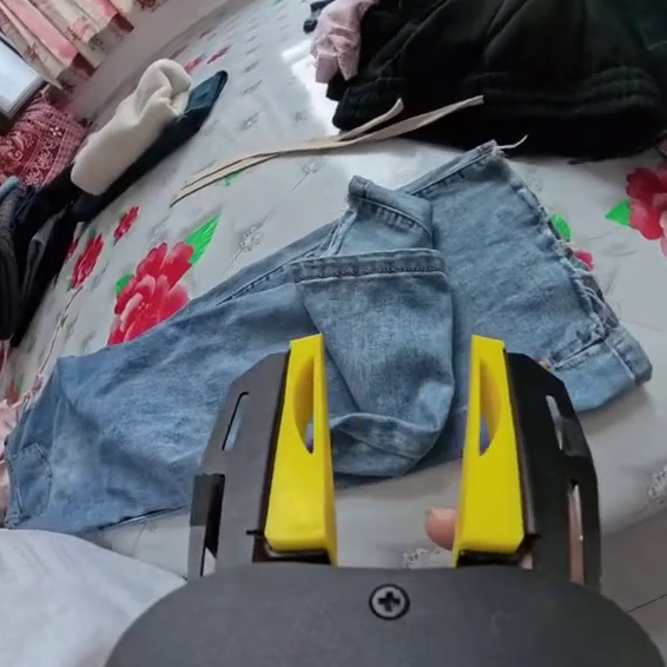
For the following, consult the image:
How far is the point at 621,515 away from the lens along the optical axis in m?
0.14

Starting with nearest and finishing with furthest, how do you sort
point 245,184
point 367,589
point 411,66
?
point 367,589 → point 411,66 → point 245,184

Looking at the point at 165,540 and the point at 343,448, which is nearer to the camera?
the point at 343,448

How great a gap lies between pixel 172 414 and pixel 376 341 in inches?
8.09

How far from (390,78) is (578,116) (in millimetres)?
186

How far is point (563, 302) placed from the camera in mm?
187

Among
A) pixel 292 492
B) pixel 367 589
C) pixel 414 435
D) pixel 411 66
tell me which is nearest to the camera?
pixel 367 589

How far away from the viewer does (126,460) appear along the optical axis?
0.28 meters

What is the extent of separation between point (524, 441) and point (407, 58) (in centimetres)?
35.3

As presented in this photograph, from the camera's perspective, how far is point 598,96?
0.564ft

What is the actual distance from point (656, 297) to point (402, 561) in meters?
0.26

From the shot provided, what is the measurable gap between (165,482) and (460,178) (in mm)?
371

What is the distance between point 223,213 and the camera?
38.4 cm

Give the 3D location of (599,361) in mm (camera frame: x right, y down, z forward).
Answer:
(163, 16, 161)

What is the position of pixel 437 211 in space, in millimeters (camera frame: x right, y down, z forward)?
(84, -102, 253)

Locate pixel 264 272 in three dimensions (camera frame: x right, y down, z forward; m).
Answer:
(-0.065, -0.057, 0.306)

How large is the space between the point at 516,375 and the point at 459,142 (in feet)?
0.90

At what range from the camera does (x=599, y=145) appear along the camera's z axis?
199mm

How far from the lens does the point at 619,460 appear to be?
0.15m

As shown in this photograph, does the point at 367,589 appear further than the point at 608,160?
No

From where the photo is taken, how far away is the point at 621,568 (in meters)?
0.13

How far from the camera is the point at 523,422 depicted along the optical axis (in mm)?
75

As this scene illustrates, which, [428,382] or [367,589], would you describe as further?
[428,382]
